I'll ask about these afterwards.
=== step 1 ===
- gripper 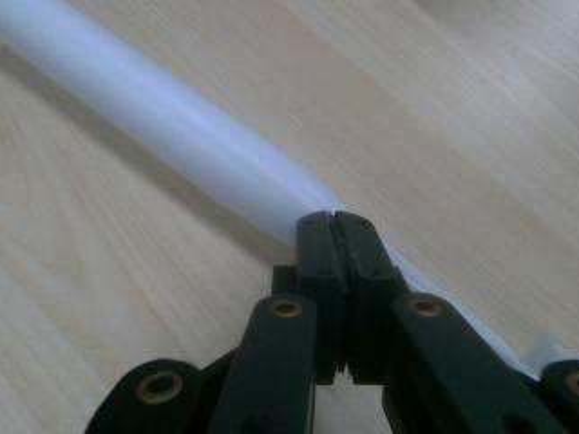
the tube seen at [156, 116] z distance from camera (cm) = 12.7
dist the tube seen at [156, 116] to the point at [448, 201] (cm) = 10.5
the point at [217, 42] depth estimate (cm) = 16.2
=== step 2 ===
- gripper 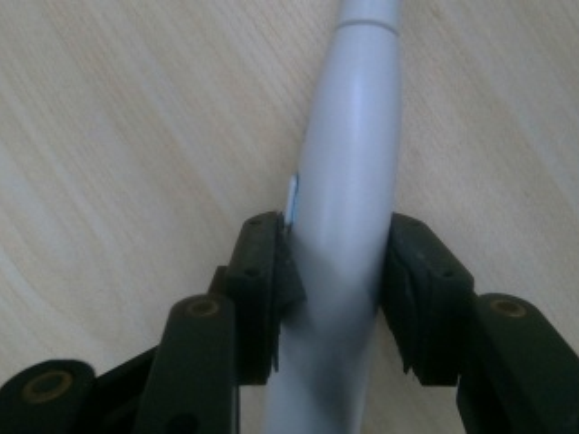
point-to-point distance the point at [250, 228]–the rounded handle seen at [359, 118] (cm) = 3.4
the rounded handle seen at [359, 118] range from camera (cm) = 8.3
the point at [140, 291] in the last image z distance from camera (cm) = 11.9
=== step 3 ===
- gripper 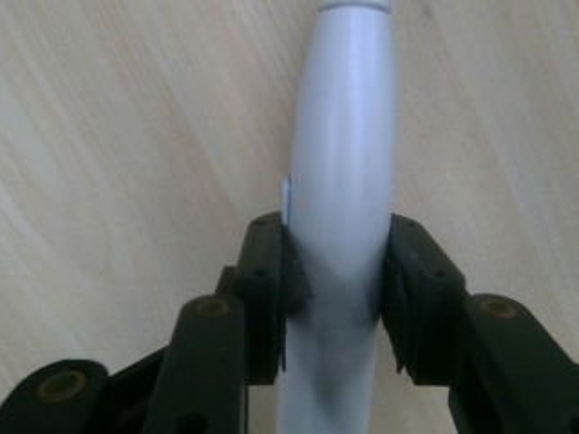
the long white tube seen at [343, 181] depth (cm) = 8.6
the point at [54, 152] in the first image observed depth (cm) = 13.6
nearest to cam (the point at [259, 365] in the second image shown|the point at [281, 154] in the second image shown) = point at [259, 365] in the second image shown
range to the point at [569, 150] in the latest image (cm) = 12.6
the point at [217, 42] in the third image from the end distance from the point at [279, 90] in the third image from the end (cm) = 3.5
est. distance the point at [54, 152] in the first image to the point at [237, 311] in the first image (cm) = 8.4
